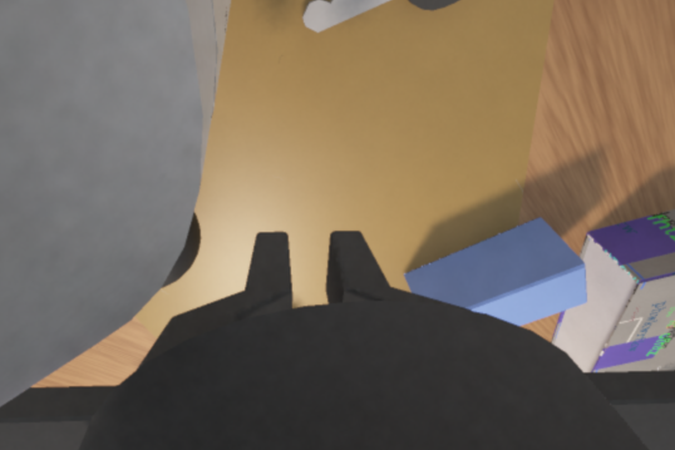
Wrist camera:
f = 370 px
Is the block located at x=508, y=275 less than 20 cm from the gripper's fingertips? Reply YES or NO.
YES
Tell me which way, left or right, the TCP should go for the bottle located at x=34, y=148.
left
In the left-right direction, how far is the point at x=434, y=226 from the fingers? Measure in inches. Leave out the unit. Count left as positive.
-2.6
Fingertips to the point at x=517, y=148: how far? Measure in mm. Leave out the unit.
106
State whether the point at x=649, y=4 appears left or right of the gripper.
right
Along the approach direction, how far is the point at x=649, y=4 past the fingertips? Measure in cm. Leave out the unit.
4.8
